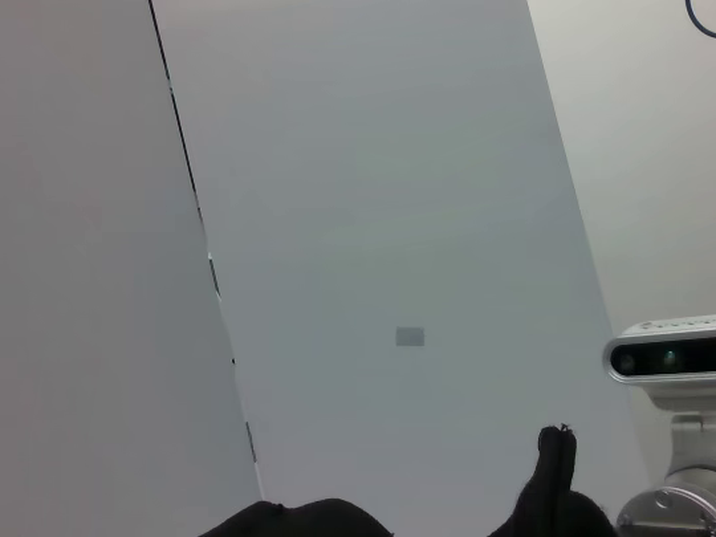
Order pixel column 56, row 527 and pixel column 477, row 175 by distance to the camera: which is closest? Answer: Pixel column 56, row 527 is closer.
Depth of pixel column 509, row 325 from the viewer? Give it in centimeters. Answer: The camera is 87 cm from pixel column 509, row 325.
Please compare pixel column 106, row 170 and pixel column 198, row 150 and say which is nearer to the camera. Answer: pixel column 106, row 170
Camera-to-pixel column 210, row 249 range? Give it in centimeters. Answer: About 93 cm.
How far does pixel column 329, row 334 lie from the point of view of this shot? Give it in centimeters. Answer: 91 cm from the camera.
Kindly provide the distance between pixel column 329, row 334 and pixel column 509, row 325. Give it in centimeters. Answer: Best guess: 20 cm.
